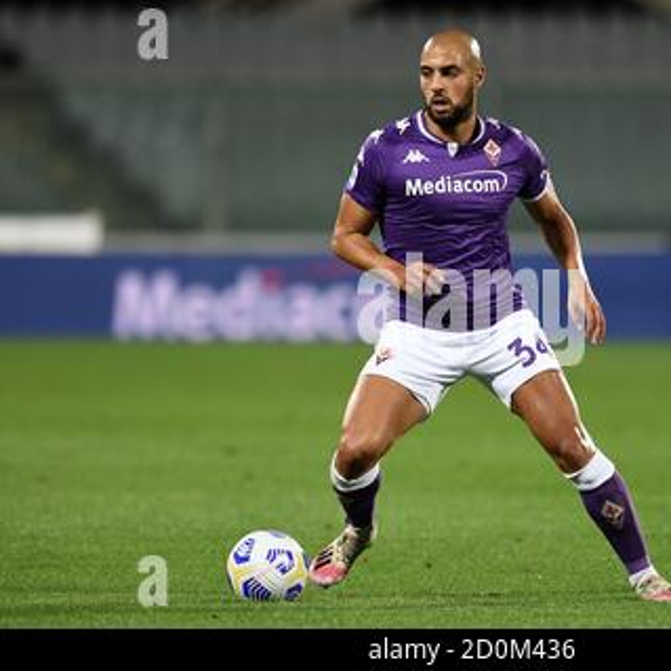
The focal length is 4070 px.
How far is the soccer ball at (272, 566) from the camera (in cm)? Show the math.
Opposite edges: (226, 565), (308, 565)
True size ≈ 34.2 cm
Size in pixels = 308 − 226 = 82 px
Distance = focal length × true size / size in pixels = 4070 × 34.2 / 82 = 1697.5 cm
